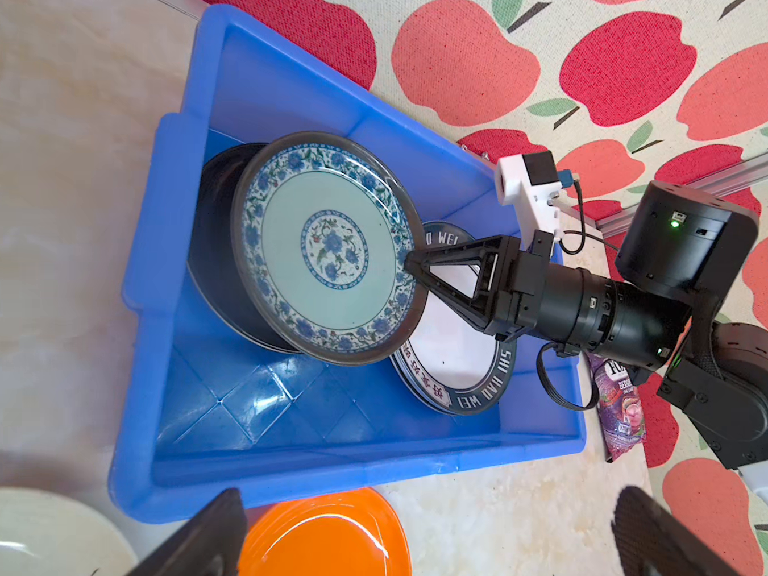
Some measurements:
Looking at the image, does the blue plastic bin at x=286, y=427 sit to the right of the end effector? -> No
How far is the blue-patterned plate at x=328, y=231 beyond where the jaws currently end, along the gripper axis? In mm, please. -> 200 mm
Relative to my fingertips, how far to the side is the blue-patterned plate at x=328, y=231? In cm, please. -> 7.1 cm left
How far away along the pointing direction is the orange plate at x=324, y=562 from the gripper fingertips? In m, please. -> 0.098 m
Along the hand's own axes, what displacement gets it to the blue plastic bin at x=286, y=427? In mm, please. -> 102 mm left, 119 mm down, 142 mm forward
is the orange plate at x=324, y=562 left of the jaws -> Yes
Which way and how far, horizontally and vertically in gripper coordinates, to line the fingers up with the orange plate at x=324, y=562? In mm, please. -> 74 mm left, 195 mm down
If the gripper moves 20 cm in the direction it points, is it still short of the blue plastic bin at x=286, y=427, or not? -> No
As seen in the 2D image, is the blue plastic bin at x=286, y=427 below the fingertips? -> No
